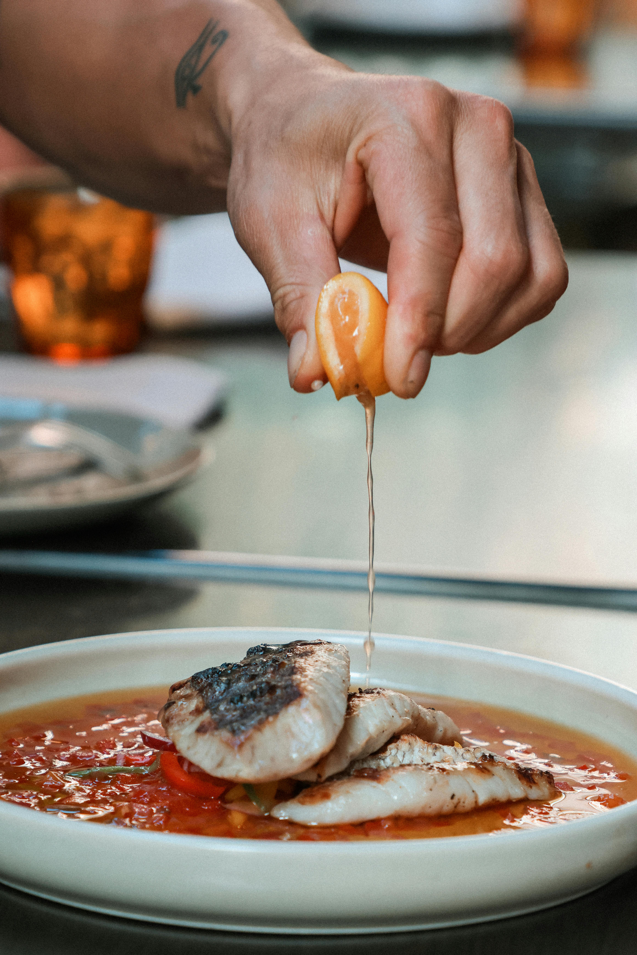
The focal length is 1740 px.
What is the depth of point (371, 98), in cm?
66.8
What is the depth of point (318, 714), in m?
0.550
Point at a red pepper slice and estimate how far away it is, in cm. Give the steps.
Location: (191, 778)
Edge pixels: (160, 764), (221, 794)
Size in the image = sqrt((221 - 160)^2 + (794 - 764)^2) = 68 px
True size: about 2.2 cm
Distance from the camera = focal length * true size / size in the image = 1740 * 2.2 / 68 = 56.3 cm
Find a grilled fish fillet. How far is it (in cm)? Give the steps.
Location: (416, 785)
Edge pixels: (275, 806), (550, 774)
Size in the image = sqrt((550 - 275)^2 + (806 - 774)^2) = 277 px
True size: about 9.0 cm
Distance from the camera = focal length * true size / size in the image = 1740 * 9.0 / 277 = 56.5 cm
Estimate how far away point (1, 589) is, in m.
0.799
